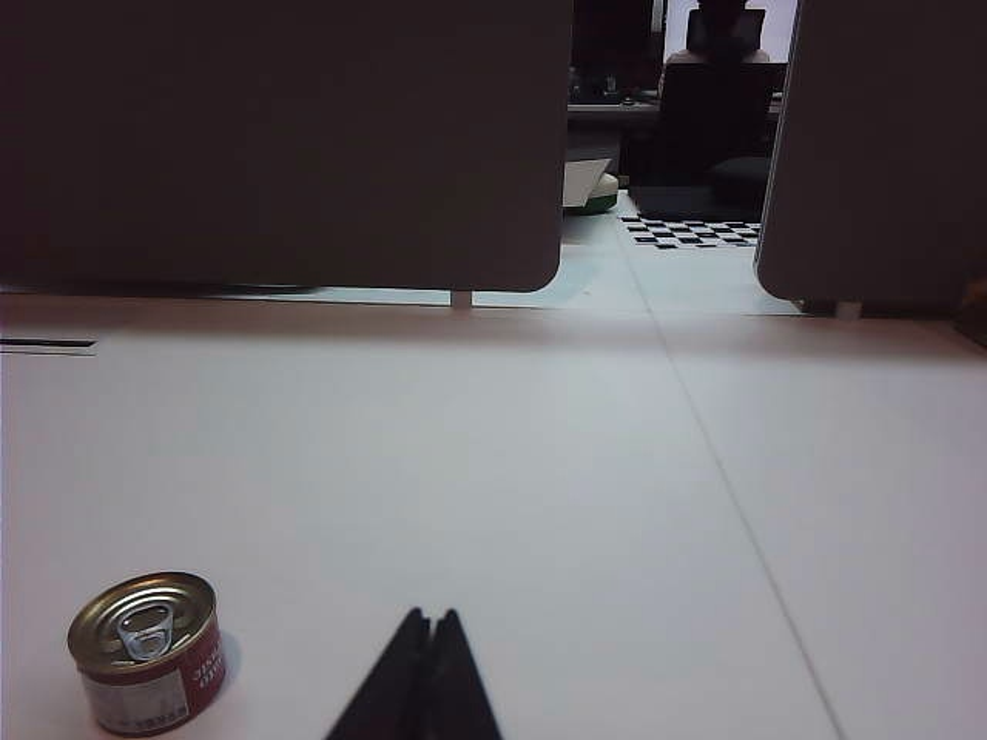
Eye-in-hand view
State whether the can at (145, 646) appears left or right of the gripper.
It's left for the can at (145, 646).

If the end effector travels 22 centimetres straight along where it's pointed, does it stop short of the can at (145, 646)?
nope

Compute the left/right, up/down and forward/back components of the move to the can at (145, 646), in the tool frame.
It's 13.2 centimetres left, 15.4 centimetres down and 11.2 centimetres forward.

